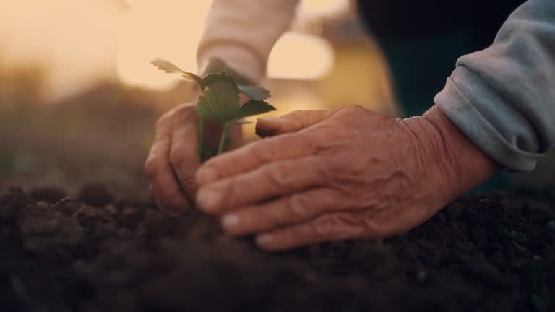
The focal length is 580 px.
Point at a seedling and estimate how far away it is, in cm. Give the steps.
Pixel: (220, 102)
Opposite edges: (152, 63), (261, 113)
Size in pixels = √((261 − 152)² + (113 − 63)²) = 120 px
Physical size ≈ 8.0 cm
Depth = focal length × physical size ÷ size in pixels = 580 × 8.0 ÷ 120 = 38.7 cm
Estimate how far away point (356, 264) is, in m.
0.329
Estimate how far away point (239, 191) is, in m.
0.344
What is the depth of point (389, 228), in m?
0.379
